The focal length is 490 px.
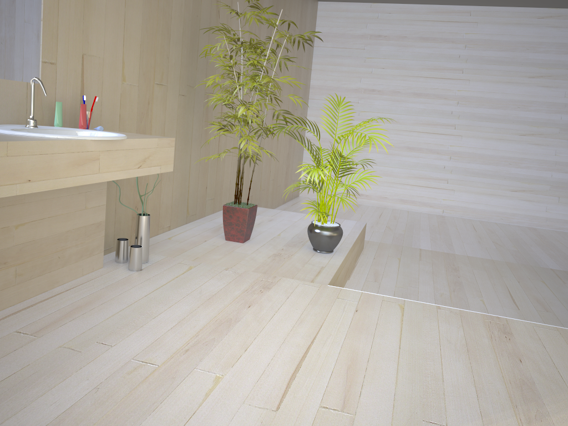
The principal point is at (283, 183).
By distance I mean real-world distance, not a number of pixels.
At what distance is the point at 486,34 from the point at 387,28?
138 cm

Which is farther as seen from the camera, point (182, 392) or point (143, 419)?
point (182, 392)

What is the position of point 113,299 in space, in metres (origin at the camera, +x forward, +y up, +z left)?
(2.34, -0.55, 0.81)

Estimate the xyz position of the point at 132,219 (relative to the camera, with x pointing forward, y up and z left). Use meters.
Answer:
(3.25, -0.24, 1.00)

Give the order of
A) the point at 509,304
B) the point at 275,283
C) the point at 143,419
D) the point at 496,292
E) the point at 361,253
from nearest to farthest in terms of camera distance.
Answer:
the point at 143,419
the point at 275,283
the point at 509,304
the point at 496,292
the point at 361,253

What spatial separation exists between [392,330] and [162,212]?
2.00 meters

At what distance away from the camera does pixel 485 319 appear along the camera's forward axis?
2.53m

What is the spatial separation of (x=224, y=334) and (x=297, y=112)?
5290mm

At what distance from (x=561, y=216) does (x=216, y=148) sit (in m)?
5.19

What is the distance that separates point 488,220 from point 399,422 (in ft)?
20.2

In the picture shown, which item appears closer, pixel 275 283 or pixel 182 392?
pixel 182 392

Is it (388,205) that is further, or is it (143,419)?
(388,205)

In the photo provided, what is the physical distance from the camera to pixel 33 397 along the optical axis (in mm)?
1521

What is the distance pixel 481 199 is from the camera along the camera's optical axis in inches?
281

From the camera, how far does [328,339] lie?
212 centimetres

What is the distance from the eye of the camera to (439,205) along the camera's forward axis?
7.31 m

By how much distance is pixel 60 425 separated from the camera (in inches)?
55.2

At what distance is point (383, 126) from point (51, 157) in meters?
6.19

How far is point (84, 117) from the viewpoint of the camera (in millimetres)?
2442

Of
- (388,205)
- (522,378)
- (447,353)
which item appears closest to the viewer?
(522,378)

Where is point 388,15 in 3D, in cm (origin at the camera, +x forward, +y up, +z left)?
(725, 248, -153)

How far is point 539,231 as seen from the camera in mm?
6718

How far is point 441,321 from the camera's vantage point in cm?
245
